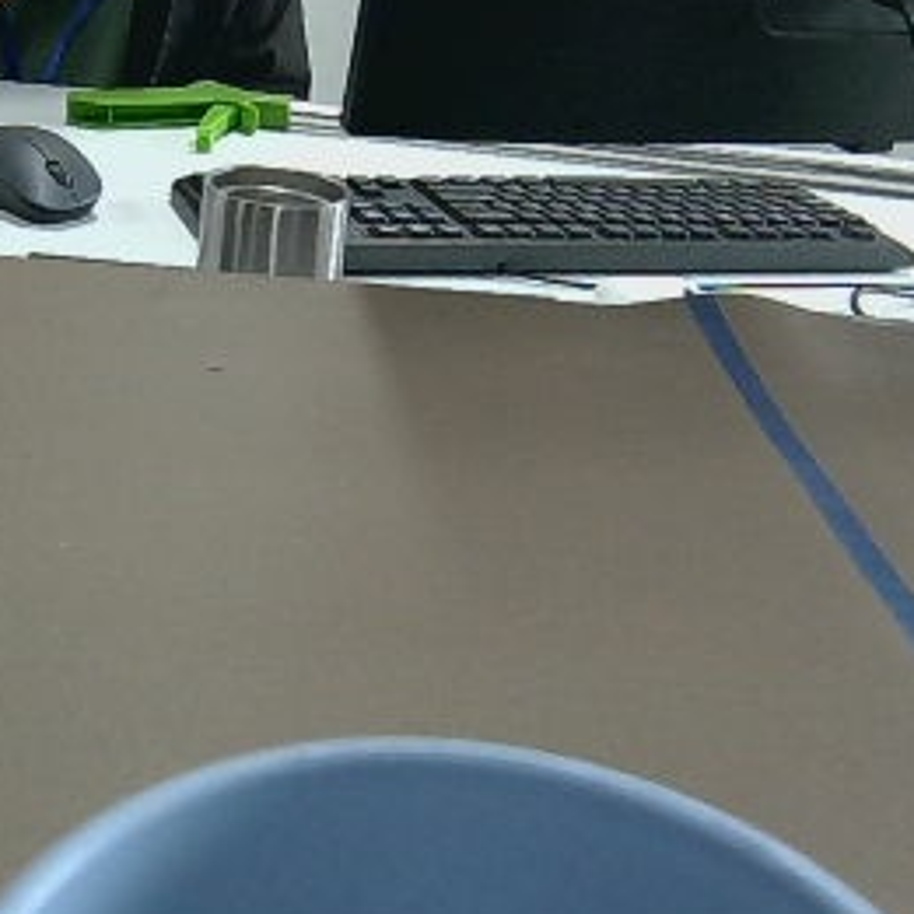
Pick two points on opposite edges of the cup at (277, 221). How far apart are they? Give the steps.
True span: about 5.5 cm
Opposite edges: (200, 216), (343, 227)
Span in pixels = sqrt((343 - 200)^2 + (227 - 216)^2) = 143 px
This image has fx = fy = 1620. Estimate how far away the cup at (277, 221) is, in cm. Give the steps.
Depth = focal length * true span / span in pixels = 1620 * 5.5 / 143 = 62.3 cm
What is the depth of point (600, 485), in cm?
45.9
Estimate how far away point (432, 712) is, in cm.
34.7
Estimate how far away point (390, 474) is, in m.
0.450
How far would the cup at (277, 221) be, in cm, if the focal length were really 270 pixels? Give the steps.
Depth = focal length * true span / span in pixels = 270 * 5.5 / 143 = 10.4 cm
